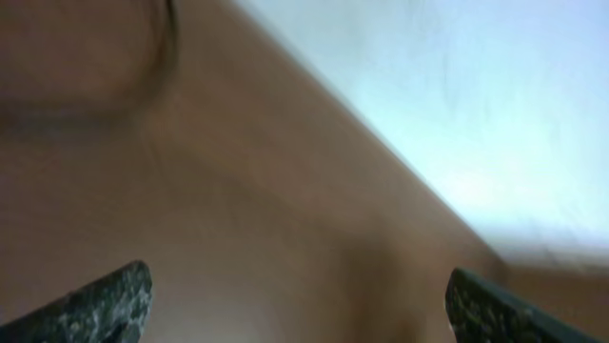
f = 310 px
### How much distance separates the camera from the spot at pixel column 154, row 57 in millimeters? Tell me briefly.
That's 231 mm.

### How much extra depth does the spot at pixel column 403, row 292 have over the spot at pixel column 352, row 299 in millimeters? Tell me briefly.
Something like 99 mm.

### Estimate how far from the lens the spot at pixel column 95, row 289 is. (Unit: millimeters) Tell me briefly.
It's 71 mm away.

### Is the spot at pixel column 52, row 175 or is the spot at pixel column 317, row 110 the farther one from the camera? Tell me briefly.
Probably the spot at pixel column 317, row 110.

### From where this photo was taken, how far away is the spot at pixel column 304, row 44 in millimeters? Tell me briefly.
About 312 mm.

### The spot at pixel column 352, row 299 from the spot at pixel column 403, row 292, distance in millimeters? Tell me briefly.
approx 141 mm

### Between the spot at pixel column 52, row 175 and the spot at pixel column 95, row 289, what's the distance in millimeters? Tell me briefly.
roughly 154 mm

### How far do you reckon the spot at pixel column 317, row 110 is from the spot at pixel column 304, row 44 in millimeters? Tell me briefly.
My estimate is 79 mm.

